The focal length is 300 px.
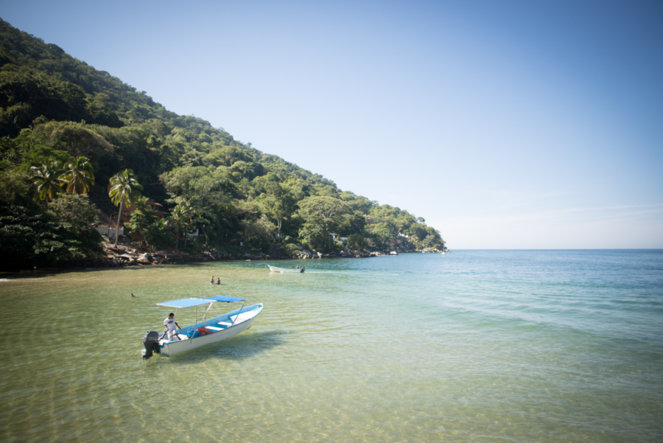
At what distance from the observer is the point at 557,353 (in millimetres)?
12875

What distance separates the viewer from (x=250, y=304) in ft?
69.1

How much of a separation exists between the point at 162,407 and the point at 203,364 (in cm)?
301

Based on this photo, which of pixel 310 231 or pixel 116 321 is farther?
pixel 310 231

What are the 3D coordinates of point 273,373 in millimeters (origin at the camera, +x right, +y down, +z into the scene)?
(-2012, 5280, 10531)

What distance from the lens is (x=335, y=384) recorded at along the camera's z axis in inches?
387

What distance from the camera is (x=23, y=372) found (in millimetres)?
9828

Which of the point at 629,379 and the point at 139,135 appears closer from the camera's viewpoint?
the point at 629,379

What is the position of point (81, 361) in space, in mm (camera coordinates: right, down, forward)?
(-8947, 5007, 10828)

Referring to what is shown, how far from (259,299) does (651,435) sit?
798 inches

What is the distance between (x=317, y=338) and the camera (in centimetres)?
1414

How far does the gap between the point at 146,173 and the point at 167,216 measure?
513 inches

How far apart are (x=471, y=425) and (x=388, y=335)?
7.35 meters

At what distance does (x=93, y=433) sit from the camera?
7.02m

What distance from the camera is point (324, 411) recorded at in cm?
827

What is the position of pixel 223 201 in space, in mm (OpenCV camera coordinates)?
(-22117, -4076, 62031)

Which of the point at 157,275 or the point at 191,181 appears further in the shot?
the point at 191,181

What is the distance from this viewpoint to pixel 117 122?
68.2 meters

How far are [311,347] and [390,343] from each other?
12.0 ft

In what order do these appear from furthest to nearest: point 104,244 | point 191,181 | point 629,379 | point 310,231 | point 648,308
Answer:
point 310,231, point 191,181, point 104,244, point 648,308, point 629,379

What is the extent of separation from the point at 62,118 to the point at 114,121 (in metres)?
11.9

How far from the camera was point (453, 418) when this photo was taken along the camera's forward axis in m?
8.04

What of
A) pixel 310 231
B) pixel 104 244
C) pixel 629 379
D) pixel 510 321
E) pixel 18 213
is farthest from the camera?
pixel 310 231
